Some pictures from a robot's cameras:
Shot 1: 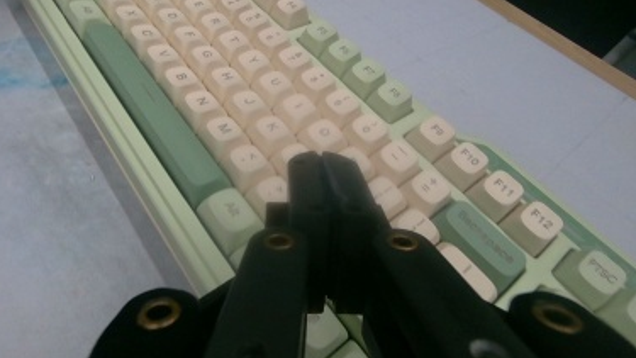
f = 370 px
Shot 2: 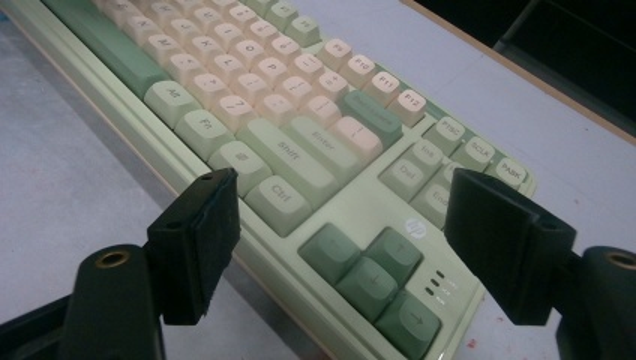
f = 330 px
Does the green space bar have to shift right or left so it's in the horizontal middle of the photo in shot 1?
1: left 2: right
2
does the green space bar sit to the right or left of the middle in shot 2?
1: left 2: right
1
